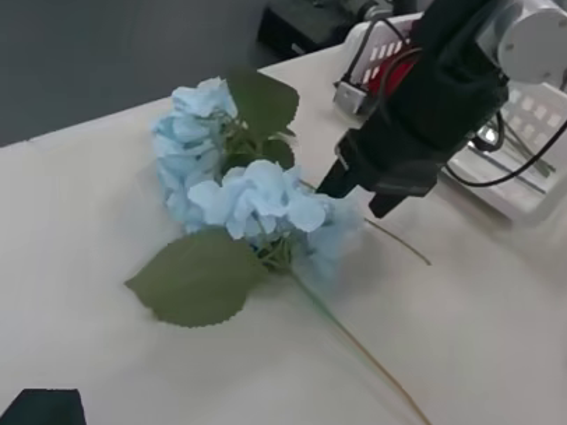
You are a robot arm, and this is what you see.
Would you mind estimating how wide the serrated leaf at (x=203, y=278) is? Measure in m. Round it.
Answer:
0.09 m
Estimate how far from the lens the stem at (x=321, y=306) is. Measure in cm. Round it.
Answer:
50 cm
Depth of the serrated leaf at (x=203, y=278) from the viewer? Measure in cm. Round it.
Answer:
45 cm
